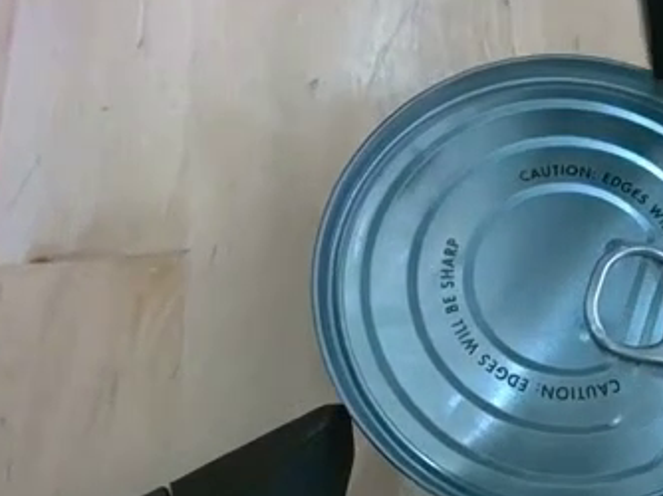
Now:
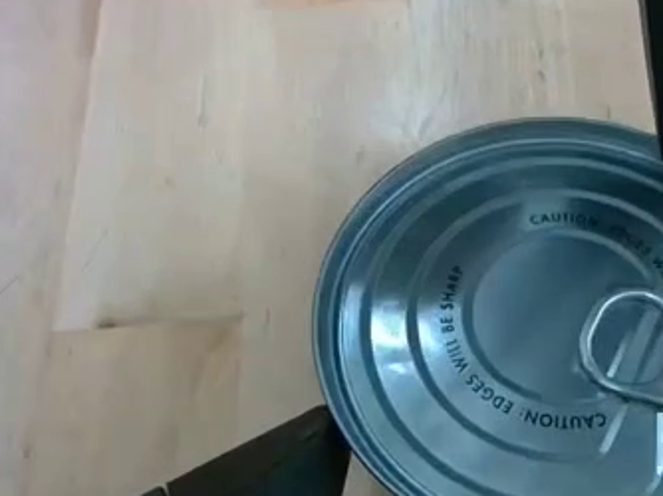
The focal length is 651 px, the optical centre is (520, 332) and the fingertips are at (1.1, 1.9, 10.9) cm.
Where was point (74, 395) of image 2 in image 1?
[5, 334]
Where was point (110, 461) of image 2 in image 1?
[46, 404]
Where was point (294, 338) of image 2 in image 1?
[249, 275]
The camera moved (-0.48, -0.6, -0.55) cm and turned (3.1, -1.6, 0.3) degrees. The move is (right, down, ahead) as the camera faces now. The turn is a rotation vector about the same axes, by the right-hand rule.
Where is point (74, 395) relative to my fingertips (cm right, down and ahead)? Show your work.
In image 1: (5, 334)
Lens distortion: small
Corrected for the turn = (5, 334) rotated by (-3.1, 1.6, -0.3) degrees = (33, 371)
Shift in x = 33 - 74 = -41 px
Pixels from centre = 33 - 520 = -487 px
Depth = (focal length * move right - pixels from centre * move ahead) / shift = (651 * (-0.48) - (-487) * (-0.55)) / (-41) = (-312.48 - 267.85) / (-41) = -580.33 / (-41) = 14.2 cm
Right of the camera = (x - centre x) * depth / focal length = (74 - 520) * 14.2 / 651 = -9.7 cm
Down from the camera = (y - centre y) * depth / focal length = (395 - 332) * 14.2 / 651 = 1.4 cm
Offset = (right, down, depth) - fingertips = (-9.7, 1.4, 14.2) - (1.1, 1.9, 10.9) = (-10.8, -0.5, 3.3) cm
Between the fingers? no
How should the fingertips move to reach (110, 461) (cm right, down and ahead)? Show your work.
In image 1: (46, 404)
Lens distortion: small
Corrected for the turn = (46, 404) rotated by (-3.1, 1.6, -0.3) degrees = (70, 441)
Shift in x = 70 - 110 = -40 px
Pixels from centre = 70 - 520 = -450 px
Depth = (focal length * move right - pixels from centre * move ahead) / shift = (651 * (-0.48) - (-450) * (-0.55)) / (-40) = (-312.48 - 247.5) / (-40) = -559.98 / (-40) = 14.0 cm
Right of the camera = (x - centre x) * depth / focal length = (110 - 520) * 14.0 / 651 = -8.8 cm
Down from the camera = (y - centre y) * depth / focal length = (461 - 332) * 14.0 / 651 = 2.8 cm
Offset = (right, down, depth) - fingertips = (-8.8, 2.8, 14.0) - (1.1, 1.9, 10.9) = (-9.9, 0.9, 3.1) cm
Between the fingers? no
